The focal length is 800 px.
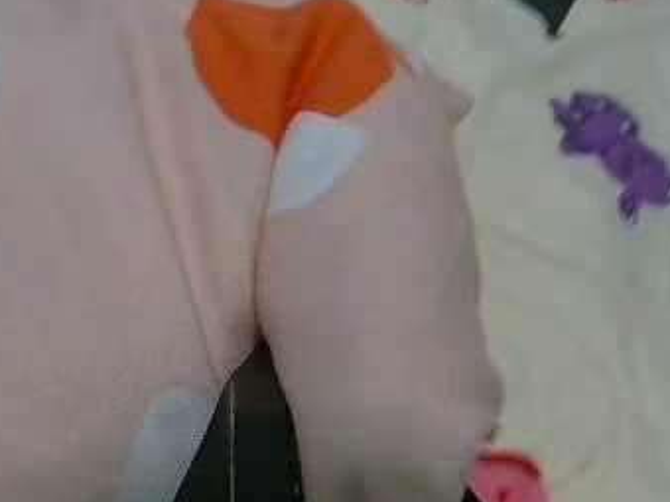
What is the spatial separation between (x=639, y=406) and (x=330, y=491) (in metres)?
0.41

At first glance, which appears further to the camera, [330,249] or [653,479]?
[653,479]

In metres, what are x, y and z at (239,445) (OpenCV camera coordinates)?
(-0.010, 0.020, 0.080)

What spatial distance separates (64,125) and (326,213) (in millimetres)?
42

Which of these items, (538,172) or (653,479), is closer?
(653,479)

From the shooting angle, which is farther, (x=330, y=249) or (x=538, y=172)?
(x=538, y=172)

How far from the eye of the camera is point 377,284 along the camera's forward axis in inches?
3.52

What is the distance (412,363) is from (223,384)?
0.088 feet

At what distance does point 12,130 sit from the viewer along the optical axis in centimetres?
10.7

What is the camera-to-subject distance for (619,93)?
2.011 feet

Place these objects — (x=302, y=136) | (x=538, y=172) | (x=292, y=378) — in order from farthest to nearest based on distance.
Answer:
(x=538, y=172), (x=302, y=136), (x=292, y=378)

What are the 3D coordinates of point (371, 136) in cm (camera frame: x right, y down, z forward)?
(0.5, -1.5, 10.8)

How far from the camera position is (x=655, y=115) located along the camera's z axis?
606mm

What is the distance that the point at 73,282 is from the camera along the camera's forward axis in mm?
95

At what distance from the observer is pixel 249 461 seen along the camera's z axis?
0.254 ft

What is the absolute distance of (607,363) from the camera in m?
0.46

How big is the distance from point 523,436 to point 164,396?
34.7 cm

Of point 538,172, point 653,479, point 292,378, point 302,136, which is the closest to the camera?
point 292,378

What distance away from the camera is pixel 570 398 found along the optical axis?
43.5 centimetres

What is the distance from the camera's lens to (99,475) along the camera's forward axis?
0.08 meters

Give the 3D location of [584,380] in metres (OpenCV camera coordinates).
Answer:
(0.134, 0.071, 0.445)

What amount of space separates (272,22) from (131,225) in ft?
0.15

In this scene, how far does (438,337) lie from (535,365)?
14.73 inches
